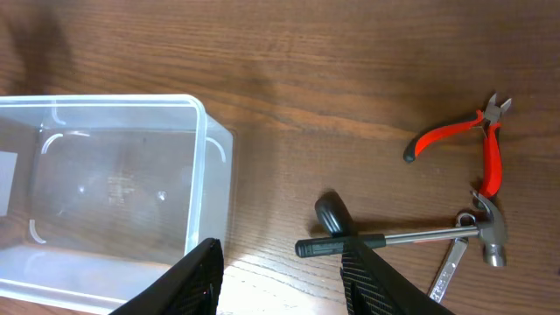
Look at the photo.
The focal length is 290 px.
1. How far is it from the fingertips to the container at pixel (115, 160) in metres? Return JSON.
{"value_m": 0.337}
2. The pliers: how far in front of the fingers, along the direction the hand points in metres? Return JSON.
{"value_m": 0.189}
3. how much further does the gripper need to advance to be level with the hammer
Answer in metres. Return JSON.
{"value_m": 0.124}
